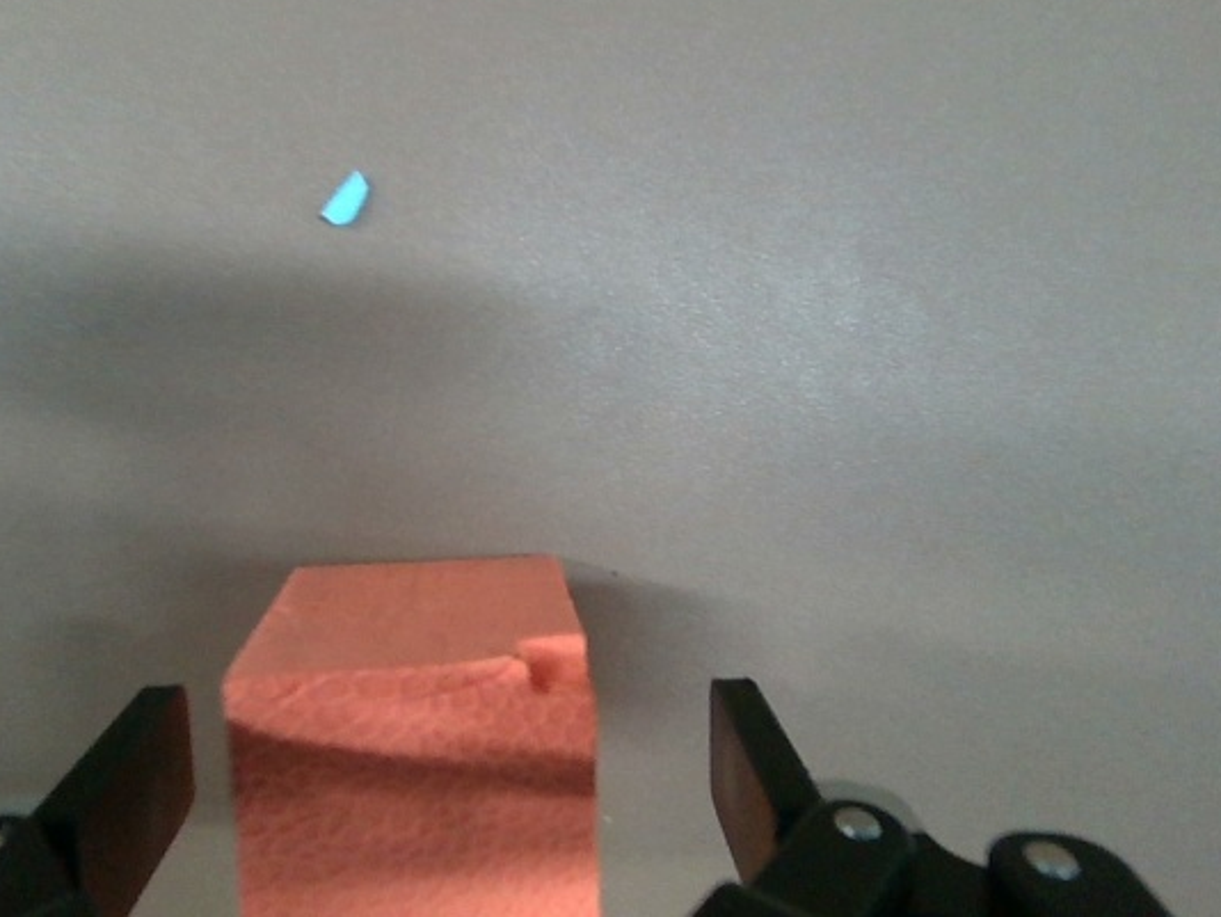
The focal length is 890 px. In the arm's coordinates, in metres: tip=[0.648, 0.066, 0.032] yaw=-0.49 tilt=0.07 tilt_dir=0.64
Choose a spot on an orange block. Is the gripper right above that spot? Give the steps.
Orange block: at (410, 746)
Going straight down, the gripper lands at: (452, 693)
Gap right in the image ≈ -0.007 m
Gap up in the image ≈ 0.000 m
Image right, in the arm's axes = (cos(yaw), sin(yaw)) = (cos(-0.49), sin(-0.49)) = (0.882, -0.471)
Image up, in the arm's axes = (-sin(yaw), cos(yaw)) = (0.471, 0.882)
Move = gap right * image right + gap up * image up = -0.007 * (0.882, -0.471) + 0.000 * (0.471, 0.882) = (-0.006, 0.003) m
Goal = tip + move = (0.648, 0.066) + (-0.006, 0.003) = (0.642, 0.069) m
Distance to move = sqrt((-0.006)^2 + 0.003^2) = 0.007 m
Lined up (within 0.02 m)? 0.007 < 0.02, so yes
